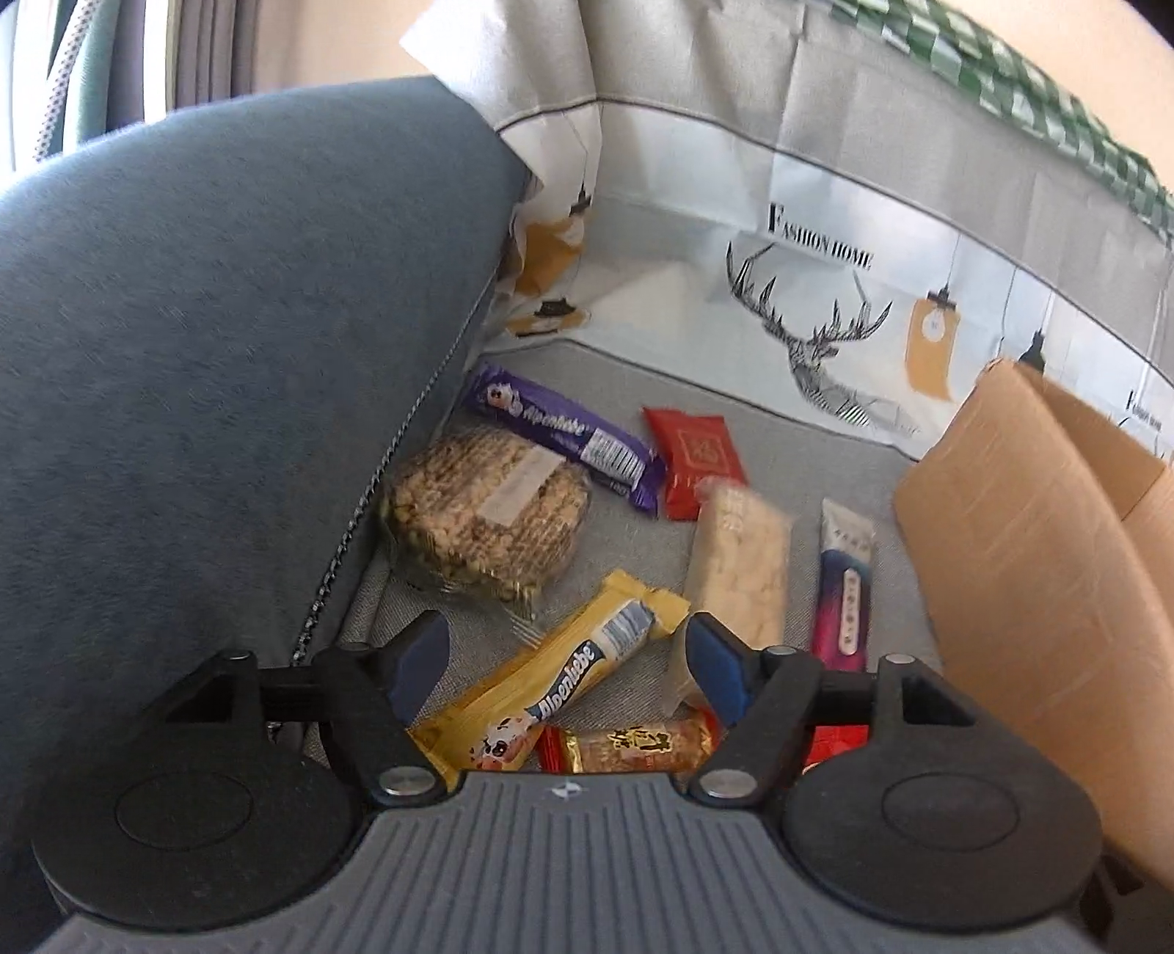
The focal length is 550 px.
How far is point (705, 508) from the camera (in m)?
0.254
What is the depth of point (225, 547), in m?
0.098
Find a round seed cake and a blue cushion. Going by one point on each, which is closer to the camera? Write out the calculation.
Round seed cake: pixel (487, 509), depth: about 21.4 cm
Blue cushion: pixel (219, 352), depth: about 9.5 cm
Depths: 9.5 < 21.4
Answer: blue cushion
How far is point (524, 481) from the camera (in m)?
0.228
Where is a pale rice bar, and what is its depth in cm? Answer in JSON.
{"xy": [742, 565], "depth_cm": 22.1}
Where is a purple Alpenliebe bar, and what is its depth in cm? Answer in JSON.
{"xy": [557, 434], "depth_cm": 27.0}
